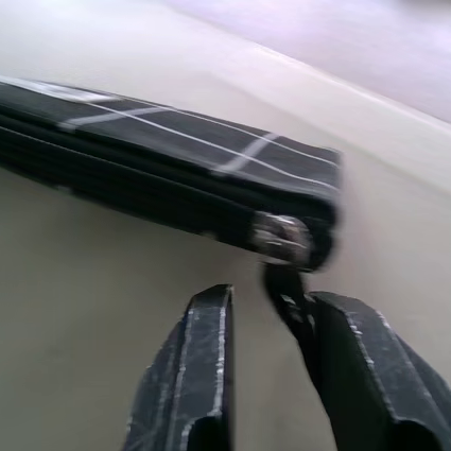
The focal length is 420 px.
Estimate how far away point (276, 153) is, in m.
0.13
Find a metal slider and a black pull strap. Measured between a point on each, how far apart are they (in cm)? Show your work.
Metal slider: at (279, 235), depth ≈ 9.0 cm
Black pull strap: at (290, 306), depth ≈ 9.5 cm
Gap in the image plane ≈ 1.6 cm
Depth gap = 9.5 − 9.0 = 0.5 cm
Straight-line distance = √(gap in the image plane² + depth gap²) = √(1.6² + 0.5²) = 1.7 cm
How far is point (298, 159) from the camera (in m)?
0.13
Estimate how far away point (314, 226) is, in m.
0.09
